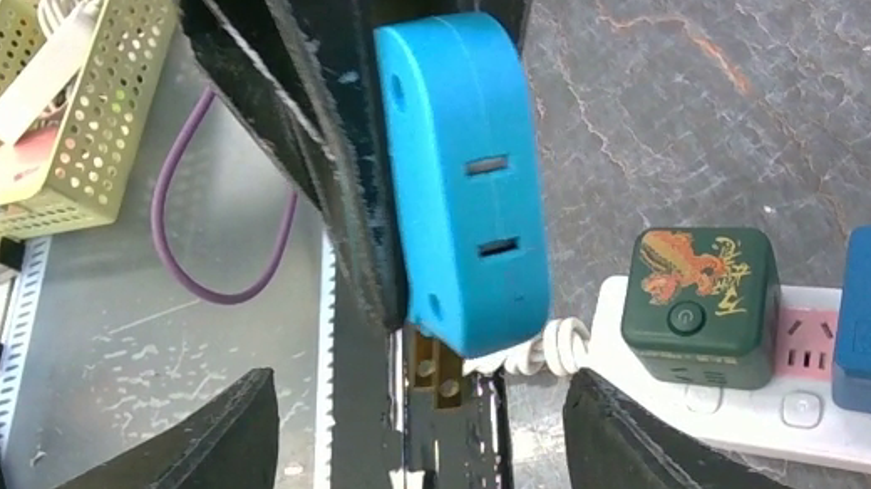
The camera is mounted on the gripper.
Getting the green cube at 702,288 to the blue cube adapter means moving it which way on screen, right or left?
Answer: Left.
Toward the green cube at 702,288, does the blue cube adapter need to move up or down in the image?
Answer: Down.
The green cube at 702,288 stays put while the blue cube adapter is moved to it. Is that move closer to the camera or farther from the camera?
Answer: Farther.
